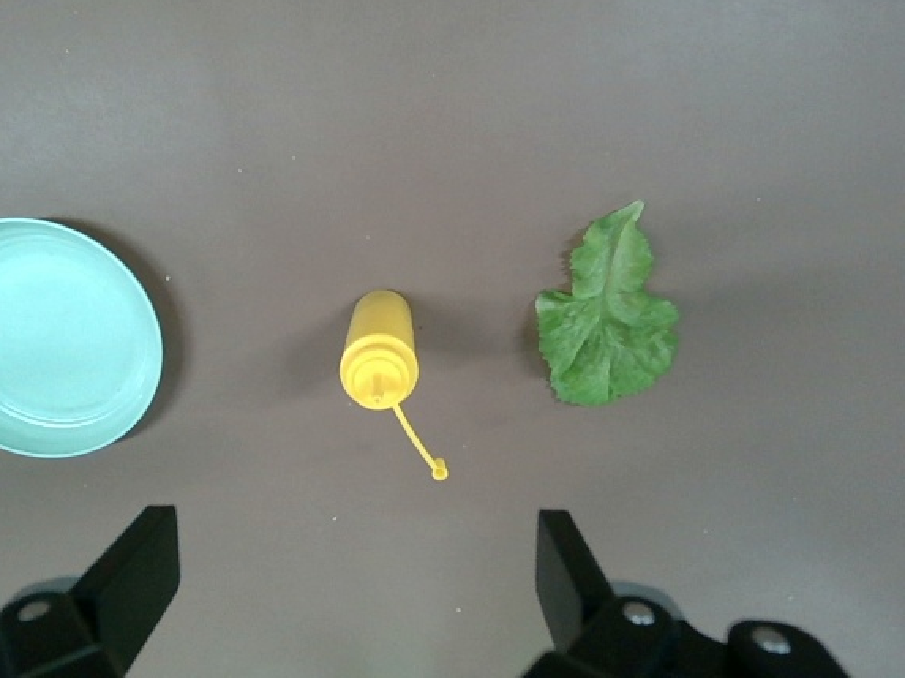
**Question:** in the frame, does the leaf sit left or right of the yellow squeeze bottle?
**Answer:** Right.

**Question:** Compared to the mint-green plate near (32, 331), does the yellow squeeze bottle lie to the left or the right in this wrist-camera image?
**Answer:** Right.

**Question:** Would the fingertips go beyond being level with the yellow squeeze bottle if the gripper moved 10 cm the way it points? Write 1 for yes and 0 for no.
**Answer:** 0

